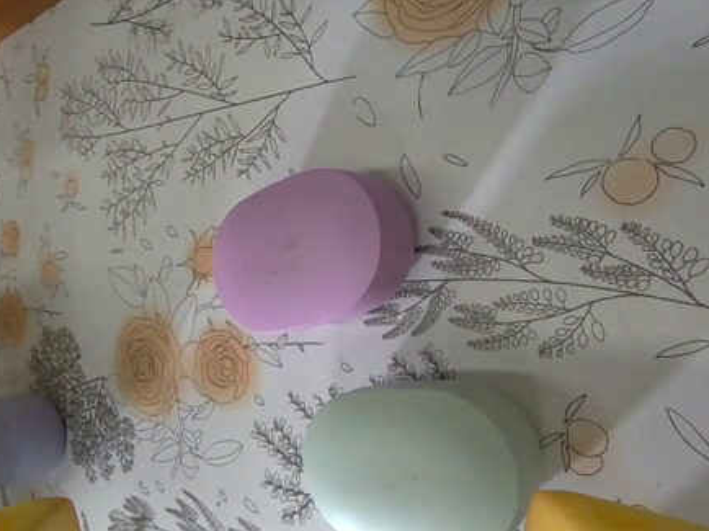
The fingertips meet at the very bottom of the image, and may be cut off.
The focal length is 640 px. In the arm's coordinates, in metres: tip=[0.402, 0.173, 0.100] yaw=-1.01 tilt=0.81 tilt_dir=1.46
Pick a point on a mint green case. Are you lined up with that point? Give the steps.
Mint green case: at (422, 468)
Spot straight below the gripper: (480, 446)
Error right in the image ≈ -0.014 m
Error up in the image ≈ -0.007 m
Image right, in the arm's axes = (cos(yaw), sin(yaw)) = (cos(-1.01), sin(-1.01)) = (0.532, -0.847)
Image up, in the arm's axes = (-sin(yaw), cos(yaw)) = (0.847, 0.532)
Move = error right * image right + error up * image up = -0.014 * (0.532, -0.847) + (-0.007) * (0.847, 0.532) = (-0.013, 0.008) m
Target = tip + move = (0.402, 0.173) + (-0.013, 0.008) = (0.389, 0.181) m
Distance to move = sqrt((-0.013)^2 + 0.008^2) = 0.015 m
Lined up (within 0.02 m)? 0.015 < 0.02, so yes
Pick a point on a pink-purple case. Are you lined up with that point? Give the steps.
Pink-purple case: at (314, 247)
Spot straight below the gripper: (480, 446)
Error right in the image ≈ -0.041 m
Error up in the image ≈ 0.047 m
Image right, in the arm's axes = (cos(yaw), sin(yaw)) = (cos(-1.01), sin(-1.01)) = (0.532, -0.847)
Image up, in the arm's axes = (-sin(yaw), cos(yaw)) = (0.847, 0.532)
Move = error right * image right + error up * image up = -0.041 * (0.532, -0.847) + 0.047 * (0.847, 0.532) = (0.018, 0.060) m
Target = tip + move = (0.402, 0.173) + (0.018, 0.060) = (0.420, 0.233) m
Distance to move = sqrt(0.018^2 + 0.060^2) = 0.063 m
Lined up (within 0.02 m)? 0.063 >= 0.02, so no
